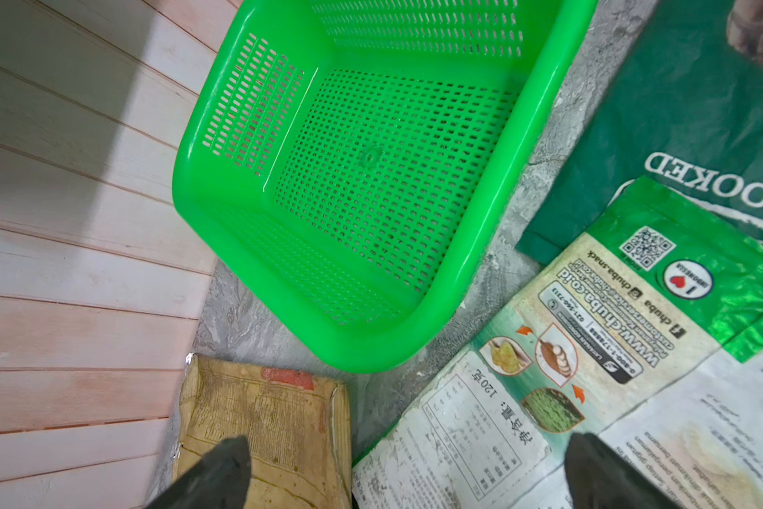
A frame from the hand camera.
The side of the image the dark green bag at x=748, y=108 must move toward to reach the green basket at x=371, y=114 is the left.
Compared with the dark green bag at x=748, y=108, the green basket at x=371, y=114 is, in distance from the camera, farther.
